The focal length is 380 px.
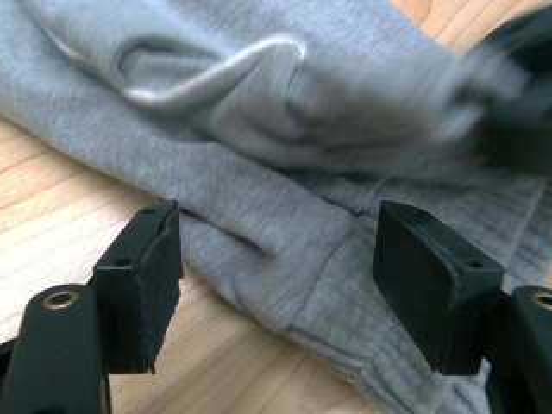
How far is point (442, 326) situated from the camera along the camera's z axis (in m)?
0.074

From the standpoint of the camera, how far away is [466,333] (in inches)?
2.84

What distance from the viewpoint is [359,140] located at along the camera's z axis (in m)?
0.102

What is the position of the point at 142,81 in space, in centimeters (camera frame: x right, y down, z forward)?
(-4.7, -4.4, 12.8)

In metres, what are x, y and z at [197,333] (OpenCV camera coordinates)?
(-0.026, 0.041, 0.120)

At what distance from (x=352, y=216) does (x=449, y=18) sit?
0.175m

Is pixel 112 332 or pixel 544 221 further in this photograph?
pixel 544 221

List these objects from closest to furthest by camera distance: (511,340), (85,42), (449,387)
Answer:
(511,340), (449,387), (85,42)

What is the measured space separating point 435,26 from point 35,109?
0.694 feet

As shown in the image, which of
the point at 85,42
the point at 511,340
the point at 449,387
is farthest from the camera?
the point at 85,42

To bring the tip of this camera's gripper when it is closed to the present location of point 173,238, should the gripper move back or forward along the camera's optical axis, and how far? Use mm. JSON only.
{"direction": "back", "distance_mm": 25}

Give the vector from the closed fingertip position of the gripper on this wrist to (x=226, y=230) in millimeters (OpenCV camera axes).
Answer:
(-14, 0, 1)

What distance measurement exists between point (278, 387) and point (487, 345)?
68 mm

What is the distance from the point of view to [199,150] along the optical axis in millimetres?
121

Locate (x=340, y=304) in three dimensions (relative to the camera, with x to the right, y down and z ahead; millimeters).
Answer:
(17, 26, 103)

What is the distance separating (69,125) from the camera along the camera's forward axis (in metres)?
0.121

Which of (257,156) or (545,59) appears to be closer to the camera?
(545,59)

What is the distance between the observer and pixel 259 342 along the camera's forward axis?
123 millimetres

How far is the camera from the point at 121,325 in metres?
0.067

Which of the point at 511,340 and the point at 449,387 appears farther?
the point at 449,387

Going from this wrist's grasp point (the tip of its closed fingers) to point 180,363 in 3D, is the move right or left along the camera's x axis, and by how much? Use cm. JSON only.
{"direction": "left", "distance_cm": 2.9}

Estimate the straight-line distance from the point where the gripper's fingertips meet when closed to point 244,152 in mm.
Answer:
28

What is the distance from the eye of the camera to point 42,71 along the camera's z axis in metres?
0.125

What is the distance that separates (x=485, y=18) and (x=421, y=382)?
8.91 inches

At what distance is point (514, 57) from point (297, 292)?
0.232 feet

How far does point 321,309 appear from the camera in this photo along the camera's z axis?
0.102 meters
